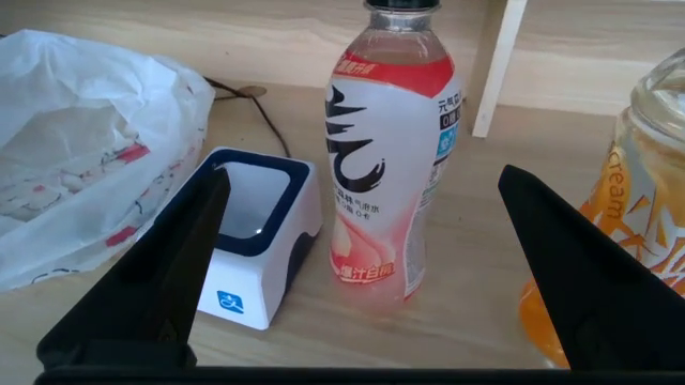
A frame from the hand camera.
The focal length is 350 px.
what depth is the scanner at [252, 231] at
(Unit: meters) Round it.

0.23 meters.

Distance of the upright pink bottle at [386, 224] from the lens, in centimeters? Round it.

19 centimeters.

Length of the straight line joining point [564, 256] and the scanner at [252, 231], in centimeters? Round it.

19 centimeters.

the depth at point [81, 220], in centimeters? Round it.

28 centimeters.

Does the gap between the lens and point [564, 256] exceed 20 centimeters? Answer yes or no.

No.

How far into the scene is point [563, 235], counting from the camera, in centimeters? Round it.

9 centimeters.

